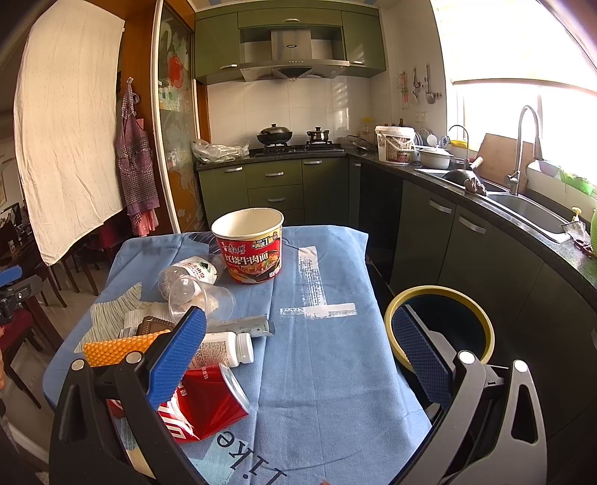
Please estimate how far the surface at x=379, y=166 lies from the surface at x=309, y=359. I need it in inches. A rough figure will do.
48 inches
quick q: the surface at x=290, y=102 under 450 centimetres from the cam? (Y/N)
Y
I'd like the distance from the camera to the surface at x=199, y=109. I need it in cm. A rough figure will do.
174 centimetres
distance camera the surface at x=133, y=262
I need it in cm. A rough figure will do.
51 centimetres
